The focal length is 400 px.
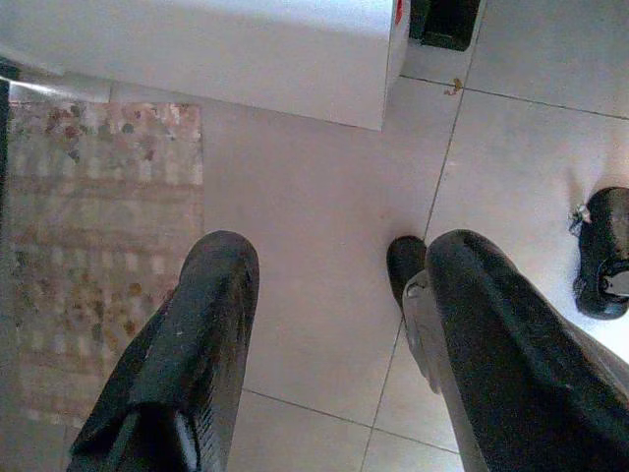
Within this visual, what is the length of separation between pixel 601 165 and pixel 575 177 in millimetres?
38

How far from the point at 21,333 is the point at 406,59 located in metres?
0.84

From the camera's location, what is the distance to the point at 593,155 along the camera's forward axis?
0.57m

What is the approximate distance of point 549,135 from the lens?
0.58 metres

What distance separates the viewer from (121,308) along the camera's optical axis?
2.358 ft

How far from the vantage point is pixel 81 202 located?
70.5cm

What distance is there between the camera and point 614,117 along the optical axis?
56.3cm

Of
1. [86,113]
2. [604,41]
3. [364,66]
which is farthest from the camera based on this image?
[86,113]

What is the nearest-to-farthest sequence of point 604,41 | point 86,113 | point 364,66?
point 364,66, point 604,41, point 86,113

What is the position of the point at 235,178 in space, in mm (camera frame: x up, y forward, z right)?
(93, 653, -134)

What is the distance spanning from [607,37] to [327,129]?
0.41 meters

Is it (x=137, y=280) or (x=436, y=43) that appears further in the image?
(x=137, y=280)

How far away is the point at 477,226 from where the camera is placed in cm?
60.6

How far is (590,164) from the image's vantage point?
574mm

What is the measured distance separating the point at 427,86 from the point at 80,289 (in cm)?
69.0

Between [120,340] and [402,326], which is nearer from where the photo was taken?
[402,326]

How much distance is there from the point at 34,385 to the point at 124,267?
1.035ft

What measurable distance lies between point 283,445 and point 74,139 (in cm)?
64.9

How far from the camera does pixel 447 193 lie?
1.991 feet

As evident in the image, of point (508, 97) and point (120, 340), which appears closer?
point (508, 97)

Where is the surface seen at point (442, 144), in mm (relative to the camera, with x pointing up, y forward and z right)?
(138, 598, 188)

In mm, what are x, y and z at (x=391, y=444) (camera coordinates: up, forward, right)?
(-353, 673, 125)

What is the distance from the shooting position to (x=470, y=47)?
57.4cm
